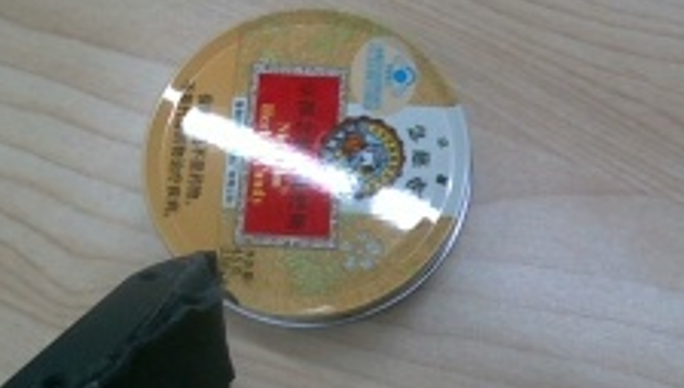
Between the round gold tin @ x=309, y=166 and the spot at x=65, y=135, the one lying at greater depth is the spot at x=65, y=135.
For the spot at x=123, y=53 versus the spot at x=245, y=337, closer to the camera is the spot at x=245, y=337.
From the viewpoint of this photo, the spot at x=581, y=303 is one hundred fifty millimetres away.
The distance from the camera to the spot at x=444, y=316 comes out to one hundred fifty-three millimetres.
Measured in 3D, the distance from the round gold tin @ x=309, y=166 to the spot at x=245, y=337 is forty-four millimetres.
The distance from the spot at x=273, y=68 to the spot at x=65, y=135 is sixty-one millimetres.
